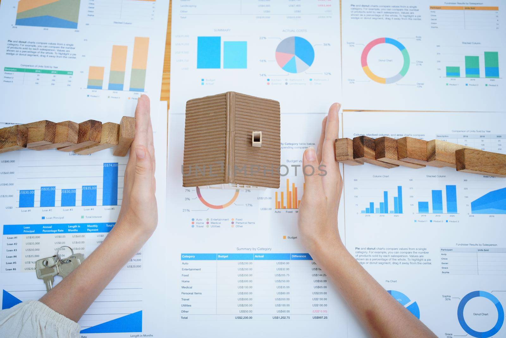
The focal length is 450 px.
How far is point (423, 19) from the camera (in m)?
0.61
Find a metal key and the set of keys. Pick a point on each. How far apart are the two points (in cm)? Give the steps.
Metal key: at (47, 271), depth: about 55.1 cm
Set of keys: at (57, 266), depth: about 55.2 cm
Offset in the image plane: about 1.3 cm
Depth offset = 55.2 - 55.1 = 0.1 cm
Total distance = sqrt(offset in the image plane^2 + depth offset^2) = sqrt(1.3^2 + 0.1^2) = 1.3 cm
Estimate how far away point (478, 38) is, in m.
0.61
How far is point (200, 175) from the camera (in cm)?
49.6
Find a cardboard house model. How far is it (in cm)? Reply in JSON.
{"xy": [232, 142], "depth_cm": 48.5}
